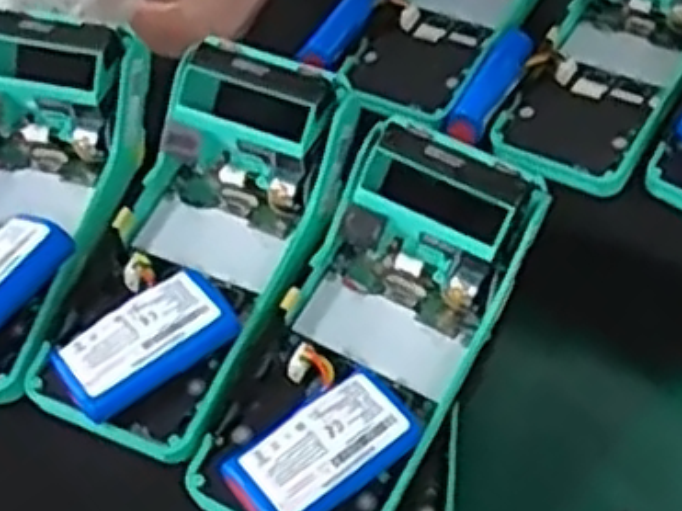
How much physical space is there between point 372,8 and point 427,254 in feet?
0.83

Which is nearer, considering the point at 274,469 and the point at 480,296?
the point at 274,469

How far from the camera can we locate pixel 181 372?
0.42 metres

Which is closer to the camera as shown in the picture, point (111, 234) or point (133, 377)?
point (133, 377)

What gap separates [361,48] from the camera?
63.8 centimetres

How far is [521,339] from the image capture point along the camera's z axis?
58.0 centimetres

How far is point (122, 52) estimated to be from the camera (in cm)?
47.3

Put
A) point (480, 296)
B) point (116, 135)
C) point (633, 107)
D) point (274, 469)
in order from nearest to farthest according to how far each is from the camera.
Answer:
point (274, 469)
point (480, 296)
point (116, 135)
point (633, 107)

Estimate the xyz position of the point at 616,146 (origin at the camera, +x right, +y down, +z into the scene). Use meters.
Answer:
(0.143, -0.057, 0.573)

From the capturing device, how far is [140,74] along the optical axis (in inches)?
19.18

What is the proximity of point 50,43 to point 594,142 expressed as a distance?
0.928 feet

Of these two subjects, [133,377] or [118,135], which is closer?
[133,377]

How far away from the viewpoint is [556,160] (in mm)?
572

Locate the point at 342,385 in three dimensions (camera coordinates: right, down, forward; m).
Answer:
(0.001, 0.048, 0.408)

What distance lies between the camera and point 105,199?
477 mm

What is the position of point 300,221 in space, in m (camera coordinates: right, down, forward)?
(-0.017, -0.014, 0.465)

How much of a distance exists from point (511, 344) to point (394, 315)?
0.14 m

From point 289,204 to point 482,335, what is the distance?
0.10 m

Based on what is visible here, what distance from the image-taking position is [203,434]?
0.41 metres

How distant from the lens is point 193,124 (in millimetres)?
465

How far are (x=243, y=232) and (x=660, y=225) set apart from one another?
0.23m

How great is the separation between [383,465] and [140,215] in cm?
15.6

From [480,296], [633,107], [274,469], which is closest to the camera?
[274,469]
